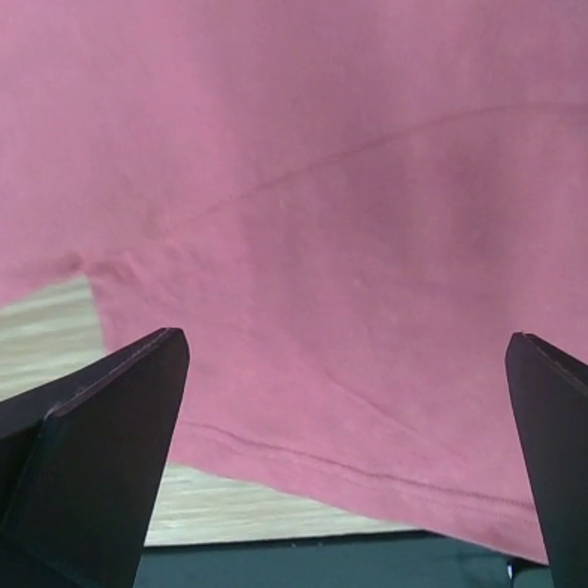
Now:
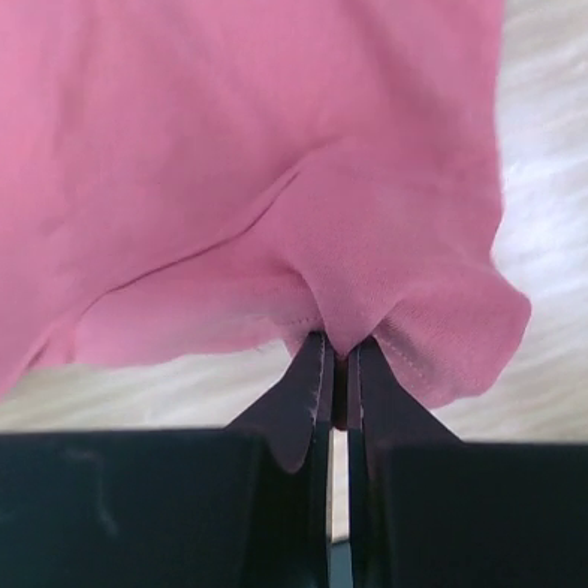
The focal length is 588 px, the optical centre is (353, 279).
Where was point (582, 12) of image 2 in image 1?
out of view
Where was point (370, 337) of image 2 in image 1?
moved
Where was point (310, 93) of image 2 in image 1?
out of view
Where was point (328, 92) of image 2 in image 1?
out of view
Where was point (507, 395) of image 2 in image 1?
out of view
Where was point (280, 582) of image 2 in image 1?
on the gripper
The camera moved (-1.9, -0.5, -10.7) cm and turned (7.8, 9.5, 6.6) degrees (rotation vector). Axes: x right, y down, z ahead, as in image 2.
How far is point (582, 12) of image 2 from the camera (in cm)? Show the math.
In image 1: out of view, so can't triangulate
Depth by eye: about 28.4 cm
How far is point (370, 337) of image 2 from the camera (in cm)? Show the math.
In image 1: it moved, so can't triangulate
Depth by eye: about 14.5 cm
